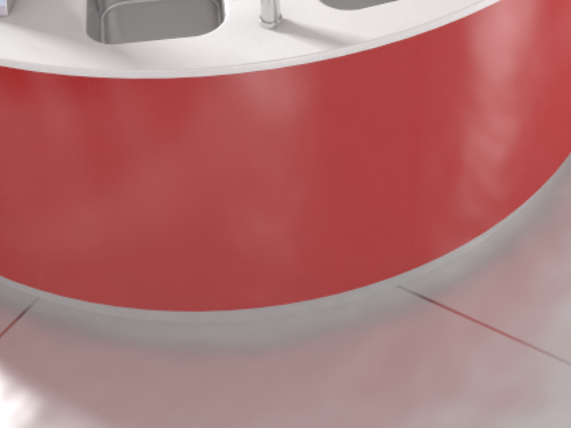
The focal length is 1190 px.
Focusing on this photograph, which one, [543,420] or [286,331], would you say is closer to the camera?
[543,420]

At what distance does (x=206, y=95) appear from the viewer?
2543 millimetres

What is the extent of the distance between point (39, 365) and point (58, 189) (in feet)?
1.77

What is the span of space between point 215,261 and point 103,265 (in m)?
0.29

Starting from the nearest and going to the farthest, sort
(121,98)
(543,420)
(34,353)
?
(121,98)
(543,420)
(34,353)

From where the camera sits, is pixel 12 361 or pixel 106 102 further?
pixel 12 361

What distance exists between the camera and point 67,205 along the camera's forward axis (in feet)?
9.28

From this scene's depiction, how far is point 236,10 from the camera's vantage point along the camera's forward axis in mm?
2629

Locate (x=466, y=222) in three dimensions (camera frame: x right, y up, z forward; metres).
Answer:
(0.47, -0.02, 3.12)

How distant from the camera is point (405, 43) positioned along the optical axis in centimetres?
258

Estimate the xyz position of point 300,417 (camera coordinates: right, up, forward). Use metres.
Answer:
(0.04, -0.51, 2.92)

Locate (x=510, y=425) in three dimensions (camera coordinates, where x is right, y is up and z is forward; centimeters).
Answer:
(55, -52, 289)

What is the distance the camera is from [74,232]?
9.50ft

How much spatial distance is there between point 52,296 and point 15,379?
0.89ft

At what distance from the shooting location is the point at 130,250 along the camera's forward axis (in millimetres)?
2904

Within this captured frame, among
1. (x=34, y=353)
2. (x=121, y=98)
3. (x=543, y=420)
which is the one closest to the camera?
(x=121, y=98)

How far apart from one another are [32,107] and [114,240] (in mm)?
422

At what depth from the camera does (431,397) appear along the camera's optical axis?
2.95 metres

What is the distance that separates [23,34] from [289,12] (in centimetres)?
58

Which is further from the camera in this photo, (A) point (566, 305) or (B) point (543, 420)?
(A) point (566, 305)

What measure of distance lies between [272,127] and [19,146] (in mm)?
593

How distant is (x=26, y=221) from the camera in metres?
2.93

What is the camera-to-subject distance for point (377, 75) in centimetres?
261
